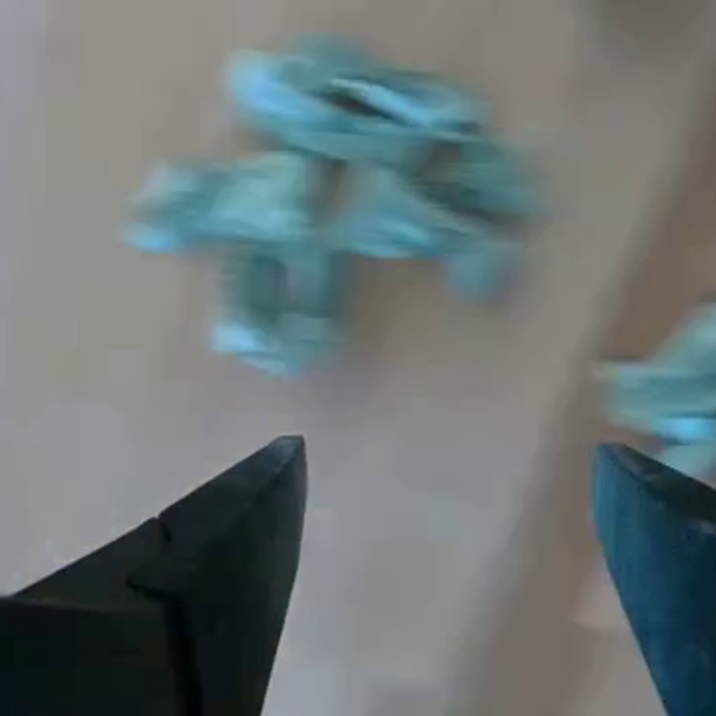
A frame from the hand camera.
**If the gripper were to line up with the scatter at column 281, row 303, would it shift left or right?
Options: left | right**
left

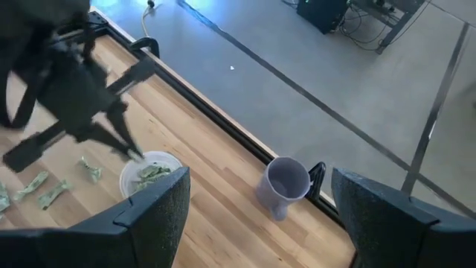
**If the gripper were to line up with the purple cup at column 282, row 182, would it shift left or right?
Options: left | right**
right

